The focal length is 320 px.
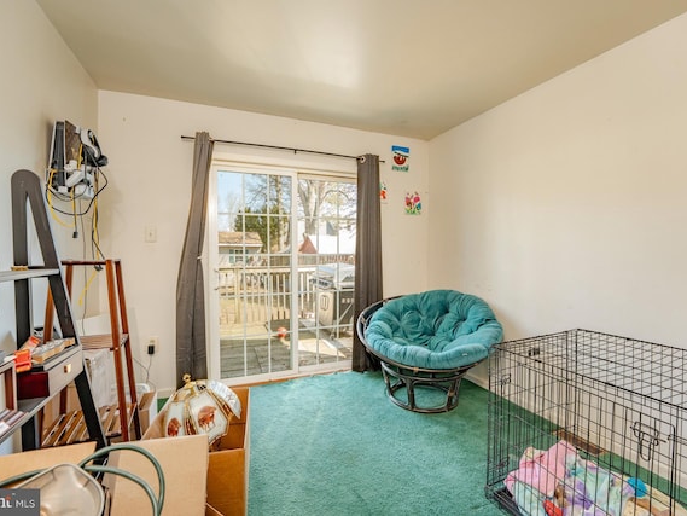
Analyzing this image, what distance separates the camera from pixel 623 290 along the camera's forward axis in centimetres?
184

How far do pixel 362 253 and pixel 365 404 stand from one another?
1.30 meters

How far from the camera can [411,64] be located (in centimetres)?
207

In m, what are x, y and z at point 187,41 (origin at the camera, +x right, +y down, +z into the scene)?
(-0.89, -1.23, 1.85)

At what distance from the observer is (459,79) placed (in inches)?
88.4

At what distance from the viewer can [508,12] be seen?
1.61 metres

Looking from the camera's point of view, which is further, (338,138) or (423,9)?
(338,138)

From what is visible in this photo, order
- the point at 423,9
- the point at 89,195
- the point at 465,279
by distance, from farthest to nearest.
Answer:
1. the point at 465,279
2. the point at 89,195
3. the point at 423,9

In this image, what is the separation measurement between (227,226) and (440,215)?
2.05 meters

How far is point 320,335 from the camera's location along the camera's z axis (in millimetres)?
3159

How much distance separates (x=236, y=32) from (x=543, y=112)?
2069mm

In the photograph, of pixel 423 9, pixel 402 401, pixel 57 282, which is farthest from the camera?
pixel 402 401

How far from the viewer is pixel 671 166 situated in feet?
5.42

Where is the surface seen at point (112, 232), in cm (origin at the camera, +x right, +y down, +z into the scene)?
(-173, -19, 242)

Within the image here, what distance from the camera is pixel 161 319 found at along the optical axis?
2.56m

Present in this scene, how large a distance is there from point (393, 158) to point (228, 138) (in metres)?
1.59

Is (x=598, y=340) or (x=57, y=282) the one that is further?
(x=598, y=340)

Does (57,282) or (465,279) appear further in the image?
(465,279)

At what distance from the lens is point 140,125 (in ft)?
8.12

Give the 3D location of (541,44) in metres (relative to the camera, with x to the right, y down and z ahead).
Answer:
(1.13, -1.22, 1.85)

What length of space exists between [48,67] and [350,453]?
2647mm

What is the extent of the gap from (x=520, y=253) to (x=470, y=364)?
3.10 ft

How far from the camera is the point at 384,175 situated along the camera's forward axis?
10.8ft
